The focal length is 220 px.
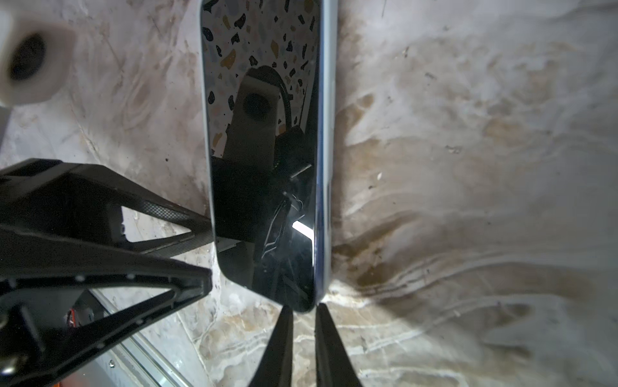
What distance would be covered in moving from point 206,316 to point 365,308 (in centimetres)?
13.3

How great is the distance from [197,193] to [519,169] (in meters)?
0.166

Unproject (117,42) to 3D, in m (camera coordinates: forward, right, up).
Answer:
(0.160, -0.139, 0.103)

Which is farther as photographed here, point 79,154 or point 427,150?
point 79,154

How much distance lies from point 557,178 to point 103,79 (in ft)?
0.929

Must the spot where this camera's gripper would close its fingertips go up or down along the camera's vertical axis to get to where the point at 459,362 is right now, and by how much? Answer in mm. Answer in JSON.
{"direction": "down", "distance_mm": 18}

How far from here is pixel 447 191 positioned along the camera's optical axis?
84 millimetres

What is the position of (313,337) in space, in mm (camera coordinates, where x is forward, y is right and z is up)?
(127, 4, -80)

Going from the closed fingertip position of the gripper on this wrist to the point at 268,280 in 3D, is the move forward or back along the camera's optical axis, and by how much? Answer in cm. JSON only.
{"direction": "forward", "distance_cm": 2.6}

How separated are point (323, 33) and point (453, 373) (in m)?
0.146

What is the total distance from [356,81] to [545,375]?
12.7 cm

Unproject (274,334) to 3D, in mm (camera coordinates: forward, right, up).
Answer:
(74, -11, -46)

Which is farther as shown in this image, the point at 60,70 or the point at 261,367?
the point at 60,70

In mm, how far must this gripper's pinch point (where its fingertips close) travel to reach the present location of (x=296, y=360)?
65

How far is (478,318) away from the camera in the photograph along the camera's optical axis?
0.285ft

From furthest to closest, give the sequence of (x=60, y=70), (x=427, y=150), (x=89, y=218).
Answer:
(x=60, y=70), (x=89, y=218), (x=427, y=150)

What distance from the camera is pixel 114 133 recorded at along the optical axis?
187 millimetres

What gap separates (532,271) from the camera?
77 millimetres

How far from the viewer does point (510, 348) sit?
8.4 cm

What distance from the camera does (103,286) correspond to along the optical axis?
0.284 ft

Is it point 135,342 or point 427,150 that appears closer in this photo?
point 427,150

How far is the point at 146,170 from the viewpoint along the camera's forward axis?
0.174 m

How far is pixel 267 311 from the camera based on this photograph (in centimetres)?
14.1

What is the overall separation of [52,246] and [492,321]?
0.169 metres

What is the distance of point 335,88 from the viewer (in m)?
0.095

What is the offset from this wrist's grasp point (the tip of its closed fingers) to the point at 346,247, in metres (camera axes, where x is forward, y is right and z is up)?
(0.013, 0.021, 0.025)

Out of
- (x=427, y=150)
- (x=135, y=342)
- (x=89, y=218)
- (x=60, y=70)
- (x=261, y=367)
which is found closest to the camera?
(x=261, y=367)
